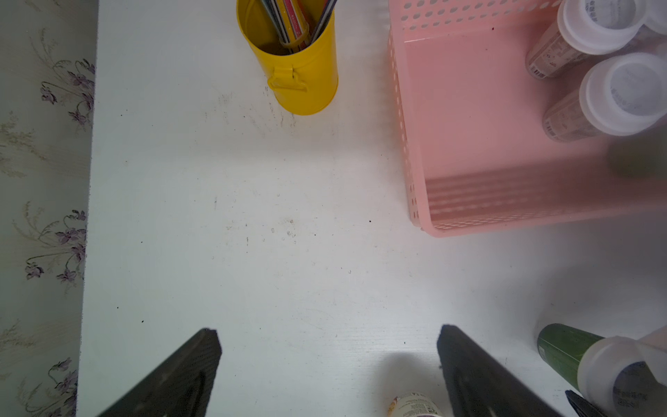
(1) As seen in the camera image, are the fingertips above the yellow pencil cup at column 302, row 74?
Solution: No
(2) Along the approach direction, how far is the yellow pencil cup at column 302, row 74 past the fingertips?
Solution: About 19.8 cm
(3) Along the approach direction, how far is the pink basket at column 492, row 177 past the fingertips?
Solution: About 21.7 cm
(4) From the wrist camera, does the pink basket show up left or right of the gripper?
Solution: Right
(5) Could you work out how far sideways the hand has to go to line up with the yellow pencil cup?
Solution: 2.7 cm to the left
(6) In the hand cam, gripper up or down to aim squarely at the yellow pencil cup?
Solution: Up
